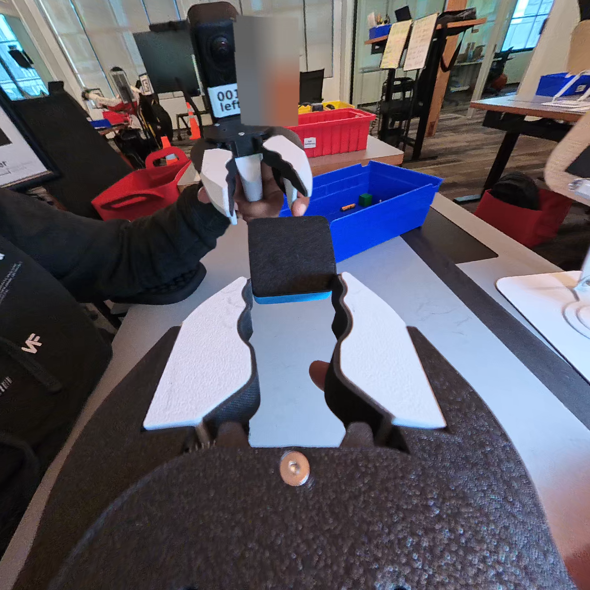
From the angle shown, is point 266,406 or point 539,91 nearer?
point 266,406

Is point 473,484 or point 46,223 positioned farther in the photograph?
point 46,223

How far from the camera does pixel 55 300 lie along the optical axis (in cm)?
33.2

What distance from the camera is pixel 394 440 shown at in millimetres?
62

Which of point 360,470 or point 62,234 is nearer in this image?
point 360,470

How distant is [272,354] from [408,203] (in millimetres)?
394

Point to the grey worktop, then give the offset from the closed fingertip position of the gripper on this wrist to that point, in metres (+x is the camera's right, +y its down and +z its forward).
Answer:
(415,287), offset (0.206, -0.004, 0.279)

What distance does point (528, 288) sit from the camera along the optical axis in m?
0.39

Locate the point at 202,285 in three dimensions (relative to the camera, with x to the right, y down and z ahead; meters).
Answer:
(-0.180, -0.019, 0.482)

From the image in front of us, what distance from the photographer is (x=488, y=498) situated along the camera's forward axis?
0.05 meters

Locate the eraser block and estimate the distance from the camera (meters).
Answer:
[290,255], 0.145 meters

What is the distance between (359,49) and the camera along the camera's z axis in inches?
194.91

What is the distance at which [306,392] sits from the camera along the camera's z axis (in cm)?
30.4

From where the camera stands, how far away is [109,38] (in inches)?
189.29

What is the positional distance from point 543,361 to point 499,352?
0.05 m

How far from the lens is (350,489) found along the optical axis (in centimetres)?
4.7

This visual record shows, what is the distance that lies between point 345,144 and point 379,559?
3.356 feet

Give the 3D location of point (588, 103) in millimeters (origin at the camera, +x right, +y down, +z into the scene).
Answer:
(1563, -1020, 1318)

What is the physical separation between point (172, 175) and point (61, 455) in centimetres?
113.1
